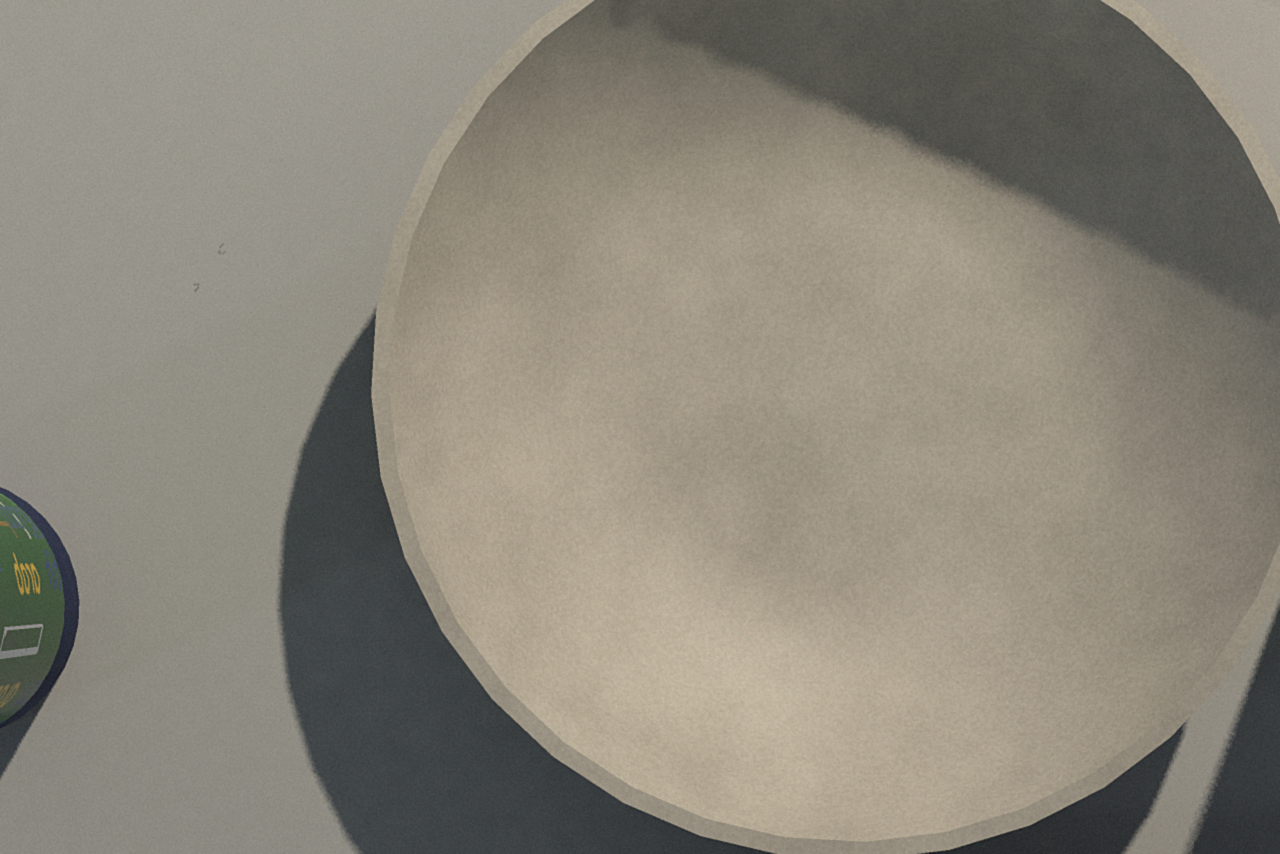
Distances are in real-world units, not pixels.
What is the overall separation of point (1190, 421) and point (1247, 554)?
2.9 centimetres

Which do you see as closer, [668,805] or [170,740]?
[668,805]

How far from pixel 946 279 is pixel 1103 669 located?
2.97 inches

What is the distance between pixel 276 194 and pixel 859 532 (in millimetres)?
121

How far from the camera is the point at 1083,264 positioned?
1.819 feet

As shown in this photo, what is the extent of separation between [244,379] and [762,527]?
0.097 meters

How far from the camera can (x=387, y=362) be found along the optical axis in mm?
524

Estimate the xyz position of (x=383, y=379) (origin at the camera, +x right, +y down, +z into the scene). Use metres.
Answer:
(-0.043, -0.008, 0.523)

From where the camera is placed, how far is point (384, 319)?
1.719 feet

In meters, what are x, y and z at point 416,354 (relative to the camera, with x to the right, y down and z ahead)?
(-0.038, -0.012, 0.530)

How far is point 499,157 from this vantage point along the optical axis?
536 millimetres

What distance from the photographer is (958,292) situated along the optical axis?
55.7 cm

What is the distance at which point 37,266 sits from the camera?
56.2 centimetres

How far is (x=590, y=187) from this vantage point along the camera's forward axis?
55.0 cm

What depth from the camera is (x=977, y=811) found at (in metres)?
0.523

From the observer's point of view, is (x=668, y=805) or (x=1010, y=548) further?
(x=1010, y=548)

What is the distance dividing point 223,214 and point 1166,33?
170 mm

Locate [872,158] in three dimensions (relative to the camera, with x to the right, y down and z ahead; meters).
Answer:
(0.042, -0.048, 0.558)

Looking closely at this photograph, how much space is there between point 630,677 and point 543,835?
0.121 ft

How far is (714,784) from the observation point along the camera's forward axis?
0.530m
